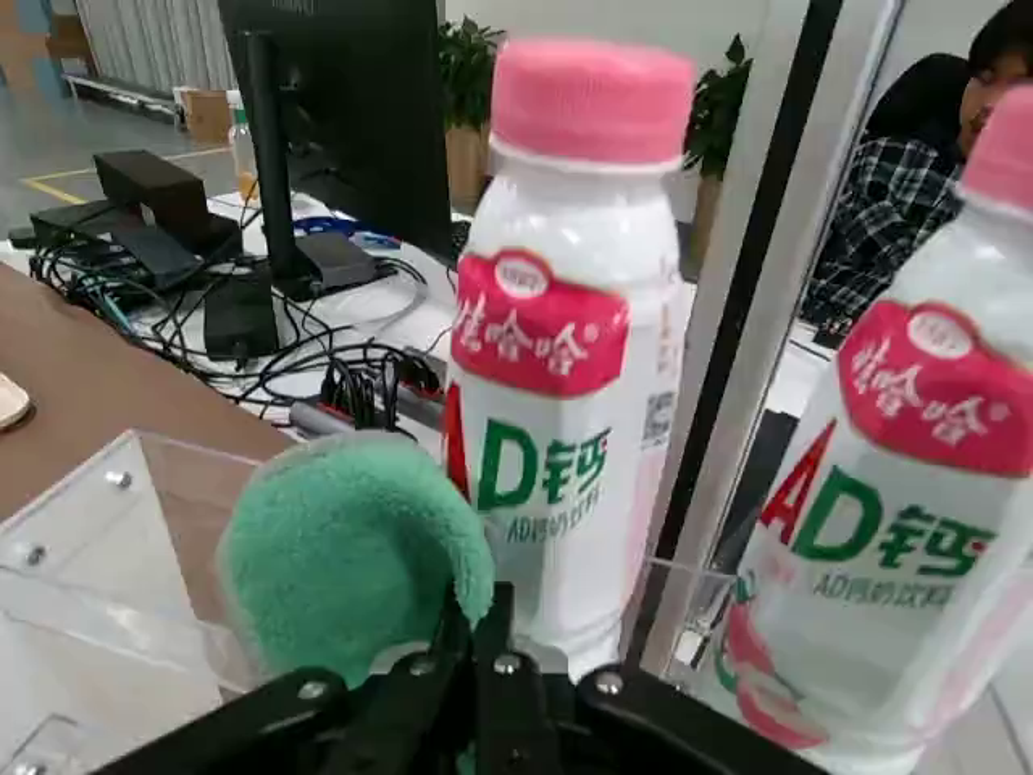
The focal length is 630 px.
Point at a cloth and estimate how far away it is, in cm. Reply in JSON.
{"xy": [354, 551], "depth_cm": 14.6}
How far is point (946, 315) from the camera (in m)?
0.120
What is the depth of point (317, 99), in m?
0.820
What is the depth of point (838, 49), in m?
0.206
